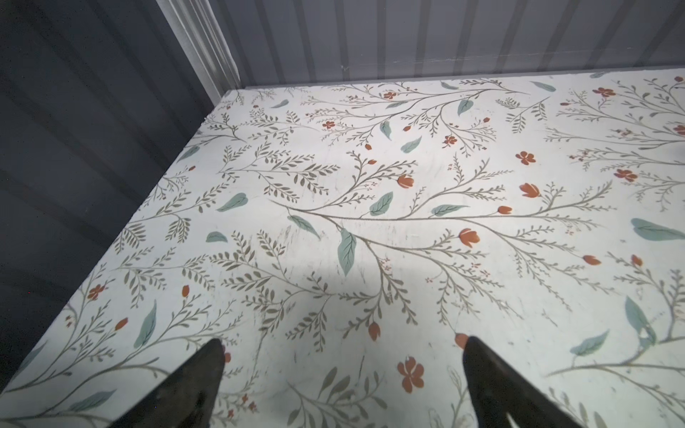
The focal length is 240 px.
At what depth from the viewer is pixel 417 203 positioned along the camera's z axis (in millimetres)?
217

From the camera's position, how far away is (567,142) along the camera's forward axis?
9.26 inches

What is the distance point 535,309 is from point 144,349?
274mm

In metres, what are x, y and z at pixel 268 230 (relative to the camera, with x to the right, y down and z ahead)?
(-0.069, 0.014, 0.222)

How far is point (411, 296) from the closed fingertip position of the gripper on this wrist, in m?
0.093

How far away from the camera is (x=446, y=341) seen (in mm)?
154

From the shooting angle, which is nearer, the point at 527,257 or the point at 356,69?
the point at 527,257

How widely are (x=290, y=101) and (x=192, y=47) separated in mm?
174

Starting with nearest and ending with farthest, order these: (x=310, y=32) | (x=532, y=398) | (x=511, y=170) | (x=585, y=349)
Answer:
(x=532, y=398) < (x=585, y=349) < (x=511, y=170) < (x=310, y=32)

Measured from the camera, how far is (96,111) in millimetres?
254

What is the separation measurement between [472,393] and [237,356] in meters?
0.146

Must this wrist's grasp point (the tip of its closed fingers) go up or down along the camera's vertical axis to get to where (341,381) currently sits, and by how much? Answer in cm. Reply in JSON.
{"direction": "down", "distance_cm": 4.7}

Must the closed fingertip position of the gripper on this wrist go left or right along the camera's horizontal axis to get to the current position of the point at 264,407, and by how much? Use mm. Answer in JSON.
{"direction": "left", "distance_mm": 47}

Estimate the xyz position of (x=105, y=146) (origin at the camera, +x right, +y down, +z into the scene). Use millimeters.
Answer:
(-261, -70, 263)

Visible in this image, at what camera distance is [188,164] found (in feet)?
0.957

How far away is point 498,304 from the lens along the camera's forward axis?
163 mm

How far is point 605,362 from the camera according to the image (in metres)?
0.138

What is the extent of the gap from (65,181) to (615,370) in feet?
1.472

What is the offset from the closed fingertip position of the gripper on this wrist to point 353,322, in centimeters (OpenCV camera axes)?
(0.8, 2.0, 7.4)

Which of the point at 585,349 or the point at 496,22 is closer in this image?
the point at 585,349

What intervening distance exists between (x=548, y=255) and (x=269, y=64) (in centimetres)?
43.9

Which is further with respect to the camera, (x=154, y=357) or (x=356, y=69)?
(x=356, y=69)

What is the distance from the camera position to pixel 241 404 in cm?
14.9

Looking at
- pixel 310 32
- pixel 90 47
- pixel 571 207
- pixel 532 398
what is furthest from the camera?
pixel 310 32

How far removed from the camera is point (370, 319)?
167mm

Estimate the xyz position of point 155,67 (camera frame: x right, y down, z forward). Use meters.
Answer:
(-0.246, -0.179, 0.314)

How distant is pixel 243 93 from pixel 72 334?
328 millimetres
